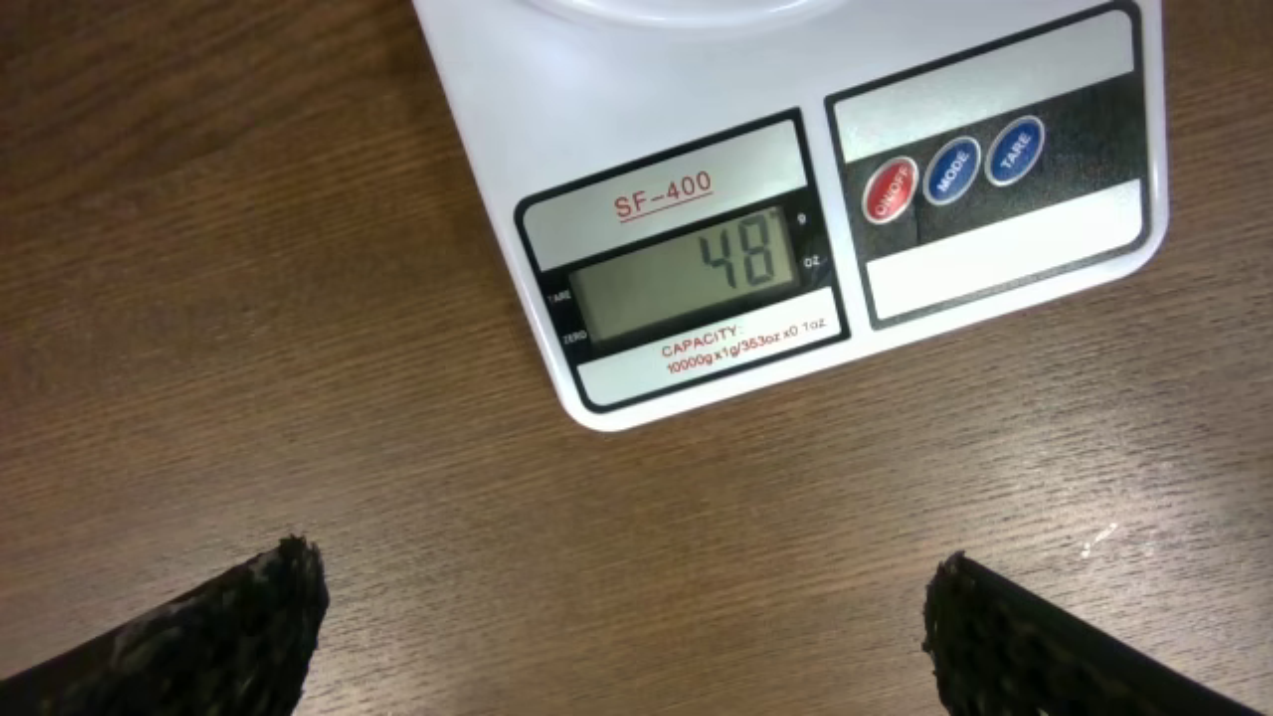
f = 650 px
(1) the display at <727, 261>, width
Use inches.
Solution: 0.7 inches
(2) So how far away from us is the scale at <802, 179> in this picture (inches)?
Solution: 5.8 inches
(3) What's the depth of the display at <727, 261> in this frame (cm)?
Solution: 15.3 centimetres
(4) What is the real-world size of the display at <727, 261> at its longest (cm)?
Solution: 5.1 centimetres
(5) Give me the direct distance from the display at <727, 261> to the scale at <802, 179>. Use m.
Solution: 0.025 metres
